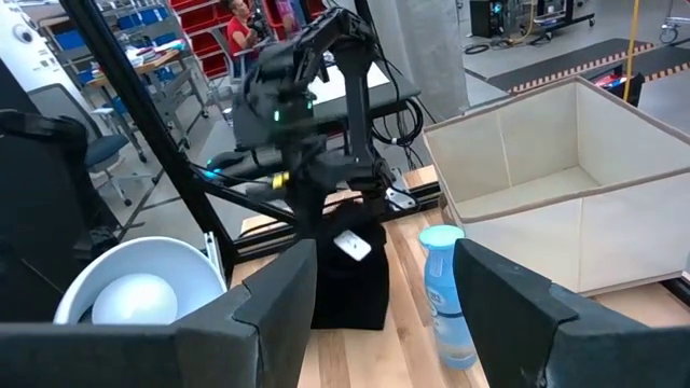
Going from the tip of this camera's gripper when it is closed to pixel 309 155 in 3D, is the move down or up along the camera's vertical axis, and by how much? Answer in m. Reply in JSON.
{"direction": "up", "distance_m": 0.075}

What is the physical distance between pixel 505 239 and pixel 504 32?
4674 millimetres

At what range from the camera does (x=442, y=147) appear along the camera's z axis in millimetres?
700

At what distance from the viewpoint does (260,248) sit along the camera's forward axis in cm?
82.5

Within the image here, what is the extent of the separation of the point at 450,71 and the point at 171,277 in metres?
2.374

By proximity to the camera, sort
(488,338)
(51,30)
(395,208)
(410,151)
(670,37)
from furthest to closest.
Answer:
1. (51,30)
2. (670,37)
3. (410,151)
4. (395,208)
5. (488,338)

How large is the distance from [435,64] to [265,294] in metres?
2.453

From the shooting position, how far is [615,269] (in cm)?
48.9

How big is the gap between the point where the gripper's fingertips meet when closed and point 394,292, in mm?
559

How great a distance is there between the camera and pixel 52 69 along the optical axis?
11.763 feet

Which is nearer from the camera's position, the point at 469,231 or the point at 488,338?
the point at 488,338

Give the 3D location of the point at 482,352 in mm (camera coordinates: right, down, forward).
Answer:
(33, 39, 86)

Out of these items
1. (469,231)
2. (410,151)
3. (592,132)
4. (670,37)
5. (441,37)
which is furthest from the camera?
(670,37)

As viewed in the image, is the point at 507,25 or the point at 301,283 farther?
the point at 507,25

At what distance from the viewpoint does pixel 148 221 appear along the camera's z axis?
3.004 metres

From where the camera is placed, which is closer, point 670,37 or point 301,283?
point 301,283

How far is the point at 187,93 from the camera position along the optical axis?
15.726ft

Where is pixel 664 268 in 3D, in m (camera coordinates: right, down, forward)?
(0.446, 0.104, 0.488)

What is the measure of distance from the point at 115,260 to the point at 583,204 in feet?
1.624

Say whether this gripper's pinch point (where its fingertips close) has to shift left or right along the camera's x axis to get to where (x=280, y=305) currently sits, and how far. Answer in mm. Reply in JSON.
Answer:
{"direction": "left", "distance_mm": 25}

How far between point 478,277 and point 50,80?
480.6cm

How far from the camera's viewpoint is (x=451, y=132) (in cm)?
68.3

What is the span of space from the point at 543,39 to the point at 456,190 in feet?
13.533

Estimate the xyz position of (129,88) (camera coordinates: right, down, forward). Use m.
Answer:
(-0.375, -0.182, 0.586)

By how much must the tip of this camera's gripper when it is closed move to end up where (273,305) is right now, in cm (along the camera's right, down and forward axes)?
(-2.5, 0.3, -4.2)

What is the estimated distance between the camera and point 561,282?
505 mm

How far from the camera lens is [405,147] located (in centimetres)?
161.3
